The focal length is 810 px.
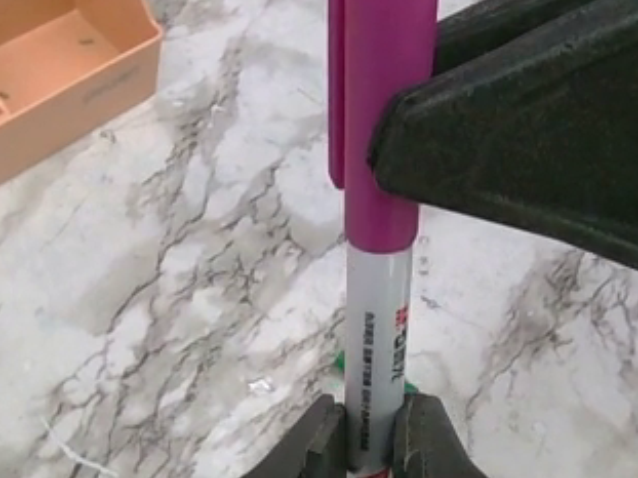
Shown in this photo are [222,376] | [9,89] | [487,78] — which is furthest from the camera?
[9,89]

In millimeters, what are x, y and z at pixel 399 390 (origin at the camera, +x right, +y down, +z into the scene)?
(13, 25, 130)

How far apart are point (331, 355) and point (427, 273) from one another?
0.072 meters

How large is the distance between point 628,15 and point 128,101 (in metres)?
0.344

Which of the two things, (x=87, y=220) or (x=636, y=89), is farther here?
(x=87, y=220)

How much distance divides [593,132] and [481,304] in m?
0.319

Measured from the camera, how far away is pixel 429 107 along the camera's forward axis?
10.1 cm

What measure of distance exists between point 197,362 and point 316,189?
114 millimetres

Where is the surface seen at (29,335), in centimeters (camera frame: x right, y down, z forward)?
(-12.1, 4.1, 35.3)

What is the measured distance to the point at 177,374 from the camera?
36.0cm

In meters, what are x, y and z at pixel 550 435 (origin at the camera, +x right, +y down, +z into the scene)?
(0.116, 0.099, 0.388)

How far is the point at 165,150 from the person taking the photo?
0.413m

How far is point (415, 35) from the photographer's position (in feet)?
0.329

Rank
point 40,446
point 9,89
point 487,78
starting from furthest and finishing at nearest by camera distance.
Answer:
point 9,89 → point 40,446 → point 487,78

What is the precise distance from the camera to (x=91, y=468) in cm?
33.2

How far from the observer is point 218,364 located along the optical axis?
366 mm

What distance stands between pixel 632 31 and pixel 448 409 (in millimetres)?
306

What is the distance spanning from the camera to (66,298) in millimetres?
364

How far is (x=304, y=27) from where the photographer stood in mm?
476

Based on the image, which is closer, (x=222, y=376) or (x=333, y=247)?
(x=222, y=376)

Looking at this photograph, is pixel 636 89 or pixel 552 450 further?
pixel 552 450

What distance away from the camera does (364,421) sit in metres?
0.132

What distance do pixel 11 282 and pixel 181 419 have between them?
94 mm
